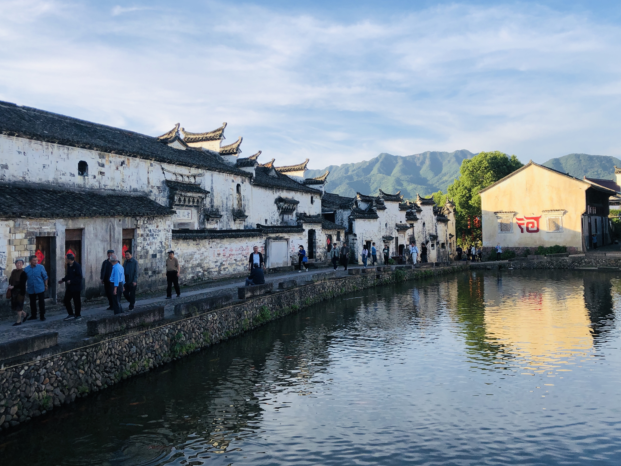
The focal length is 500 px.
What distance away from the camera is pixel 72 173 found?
59.8 ft

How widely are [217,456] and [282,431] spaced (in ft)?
4.13

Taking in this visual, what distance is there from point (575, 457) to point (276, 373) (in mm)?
6114

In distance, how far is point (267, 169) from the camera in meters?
33.9

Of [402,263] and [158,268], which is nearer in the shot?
[158,268]

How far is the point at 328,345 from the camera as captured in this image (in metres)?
14.2

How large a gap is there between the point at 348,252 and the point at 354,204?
537 cm

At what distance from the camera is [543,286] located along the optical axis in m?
26.8

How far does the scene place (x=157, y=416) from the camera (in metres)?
8.82

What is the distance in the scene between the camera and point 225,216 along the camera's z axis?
27.0 meters

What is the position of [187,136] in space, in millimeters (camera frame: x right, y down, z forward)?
(-7547, -5881, 30600)

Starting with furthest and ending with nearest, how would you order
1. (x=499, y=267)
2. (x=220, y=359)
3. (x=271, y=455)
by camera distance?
(x=499, y=267), (x=220, y=359), (x=271, y=455)

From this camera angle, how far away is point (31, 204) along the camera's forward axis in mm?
14471

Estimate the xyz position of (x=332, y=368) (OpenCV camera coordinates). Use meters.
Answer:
(0.51, 3.16, 11.79)

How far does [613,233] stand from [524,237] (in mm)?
14912

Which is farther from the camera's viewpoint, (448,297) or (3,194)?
(448,297)

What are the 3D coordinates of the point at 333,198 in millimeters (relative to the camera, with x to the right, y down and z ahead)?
(1854, -2810, 40889)

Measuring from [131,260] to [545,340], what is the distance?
11.6 metres

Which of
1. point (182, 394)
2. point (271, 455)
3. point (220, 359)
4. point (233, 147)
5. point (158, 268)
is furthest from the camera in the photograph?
point (233, 147)

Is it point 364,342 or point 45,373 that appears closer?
point 45,373

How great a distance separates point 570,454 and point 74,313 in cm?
1148

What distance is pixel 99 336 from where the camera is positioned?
33.1 feet

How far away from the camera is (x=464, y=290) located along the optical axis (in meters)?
26.2
